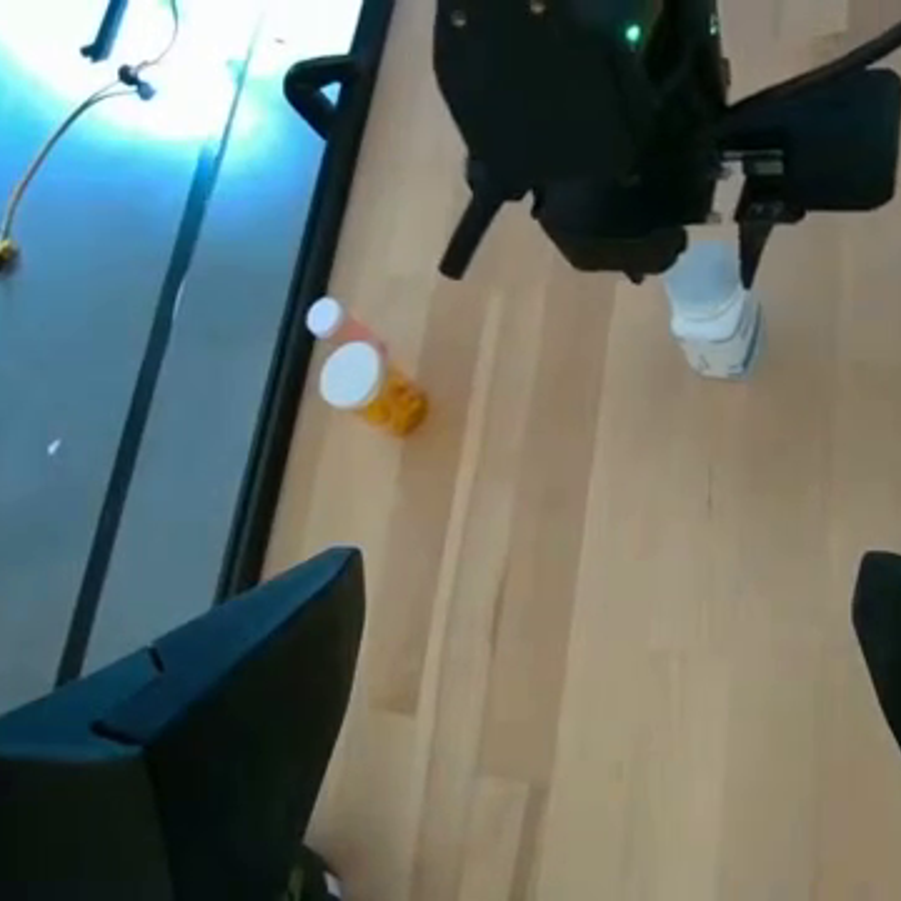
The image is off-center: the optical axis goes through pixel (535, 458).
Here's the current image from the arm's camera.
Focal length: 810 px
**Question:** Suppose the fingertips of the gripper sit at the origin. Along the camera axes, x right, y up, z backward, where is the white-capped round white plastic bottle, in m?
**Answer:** (0.083, 0.099, -0.311)

